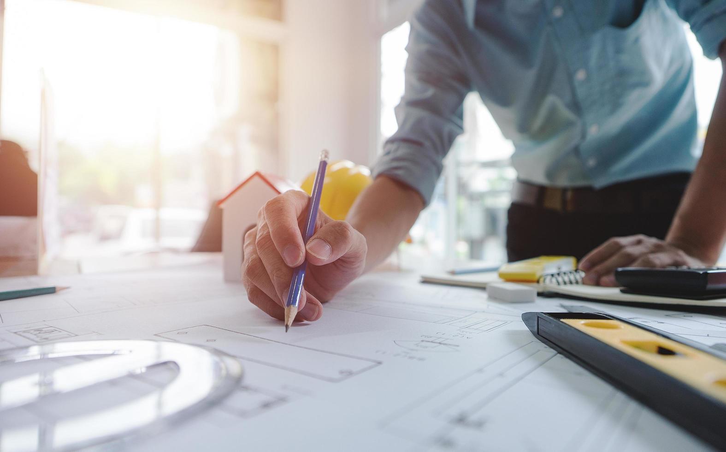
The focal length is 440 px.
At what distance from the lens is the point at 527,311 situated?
20.9 inches

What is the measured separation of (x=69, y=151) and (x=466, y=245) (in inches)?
122

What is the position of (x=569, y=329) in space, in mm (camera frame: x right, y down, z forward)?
(158, 78, 334)

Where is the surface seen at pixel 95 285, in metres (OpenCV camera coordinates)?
(-0.46, 0.10, 0.76)

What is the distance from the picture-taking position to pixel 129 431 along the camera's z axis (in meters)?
0.21

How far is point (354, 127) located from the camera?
3914 mm

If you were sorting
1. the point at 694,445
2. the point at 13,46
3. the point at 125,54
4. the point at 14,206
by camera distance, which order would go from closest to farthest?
the point at 694,445 < the point at 14,206 < the point at 13,46 < the point at 125,54

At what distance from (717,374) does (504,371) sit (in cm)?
12

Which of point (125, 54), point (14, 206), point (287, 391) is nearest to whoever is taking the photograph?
point (287, 391)

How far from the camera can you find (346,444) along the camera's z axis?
0.68ft

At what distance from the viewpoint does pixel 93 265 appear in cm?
109

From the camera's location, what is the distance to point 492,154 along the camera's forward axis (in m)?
3.38

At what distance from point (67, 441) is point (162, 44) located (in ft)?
12.3

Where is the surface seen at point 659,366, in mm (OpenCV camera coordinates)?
(162, 77, 240)

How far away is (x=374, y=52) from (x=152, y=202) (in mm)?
2226

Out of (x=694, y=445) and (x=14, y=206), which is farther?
(x=14, y=206)

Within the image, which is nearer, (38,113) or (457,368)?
(457,368)

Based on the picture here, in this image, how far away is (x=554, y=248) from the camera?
1092 mm

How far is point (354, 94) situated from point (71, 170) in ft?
7.57

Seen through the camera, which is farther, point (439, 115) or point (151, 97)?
point (151, 97)

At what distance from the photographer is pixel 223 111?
360 cm

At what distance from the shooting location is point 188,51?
344cm

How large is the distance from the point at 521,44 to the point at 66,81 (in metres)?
3.28
